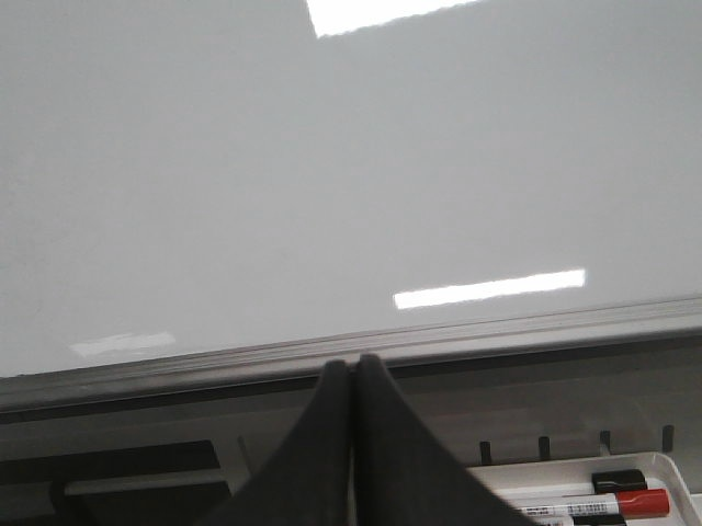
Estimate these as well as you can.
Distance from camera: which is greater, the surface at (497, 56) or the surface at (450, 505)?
surface at (497, 56)
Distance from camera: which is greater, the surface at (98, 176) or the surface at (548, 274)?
surface at (98, 176)
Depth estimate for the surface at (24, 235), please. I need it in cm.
35.6
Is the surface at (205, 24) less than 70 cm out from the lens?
Yes.
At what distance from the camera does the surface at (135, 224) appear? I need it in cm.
34.2
